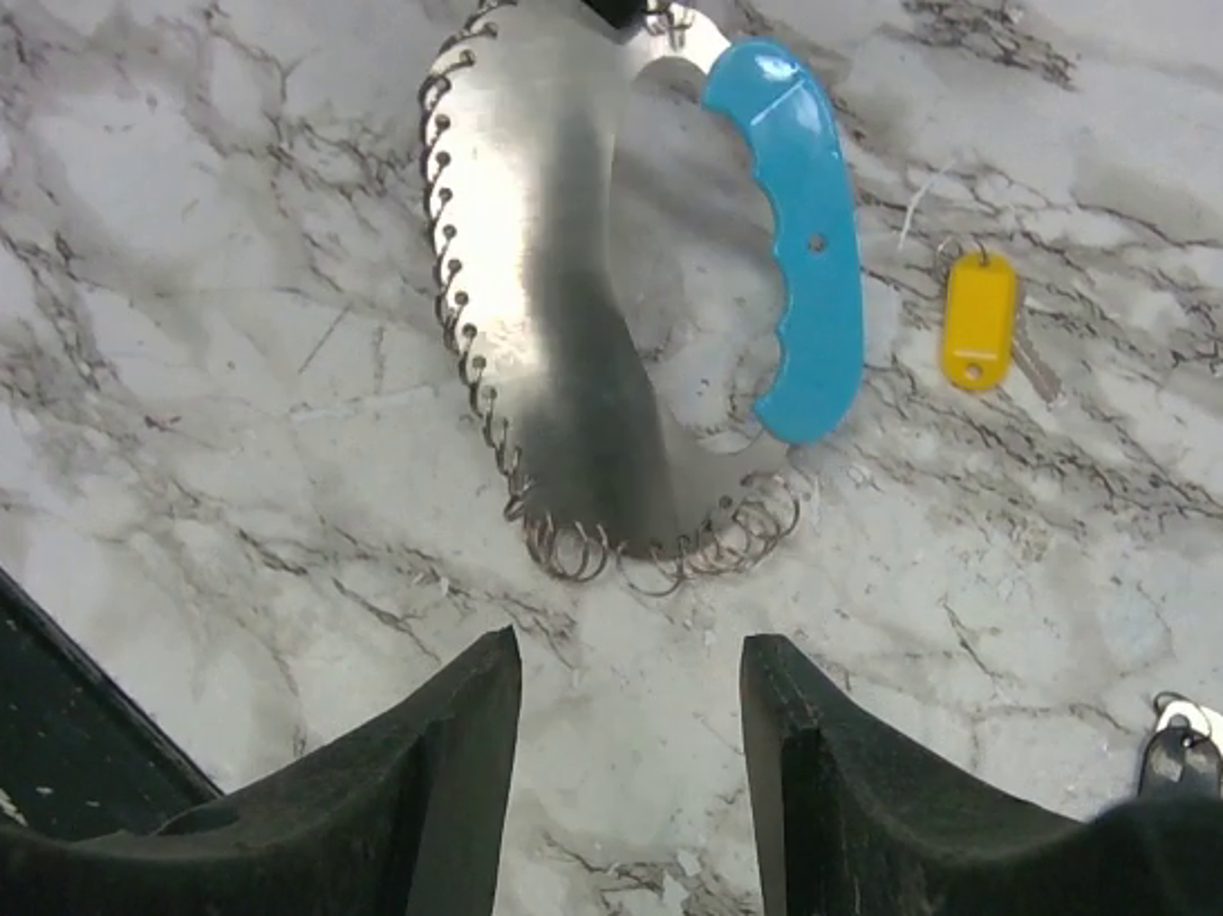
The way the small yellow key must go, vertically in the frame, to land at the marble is down.
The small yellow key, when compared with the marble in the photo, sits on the right.
